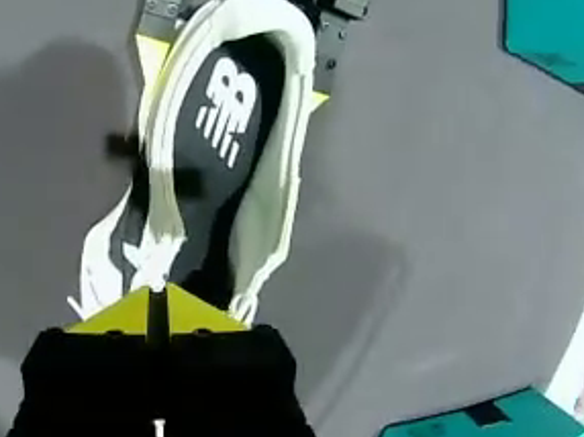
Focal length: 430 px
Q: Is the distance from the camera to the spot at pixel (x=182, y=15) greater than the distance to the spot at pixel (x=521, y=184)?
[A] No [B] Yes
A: A
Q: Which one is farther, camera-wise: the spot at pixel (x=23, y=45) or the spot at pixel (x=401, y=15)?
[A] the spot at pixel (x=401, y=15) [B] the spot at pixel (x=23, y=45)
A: A
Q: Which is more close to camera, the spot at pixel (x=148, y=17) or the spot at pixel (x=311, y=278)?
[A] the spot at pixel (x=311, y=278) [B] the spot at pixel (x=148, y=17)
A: B
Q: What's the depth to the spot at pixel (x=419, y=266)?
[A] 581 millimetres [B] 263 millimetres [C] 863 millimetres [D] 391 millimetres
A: D
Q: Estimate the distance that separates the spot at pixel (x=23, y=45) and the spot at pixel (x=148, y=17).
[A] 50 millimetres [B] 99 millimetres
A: B
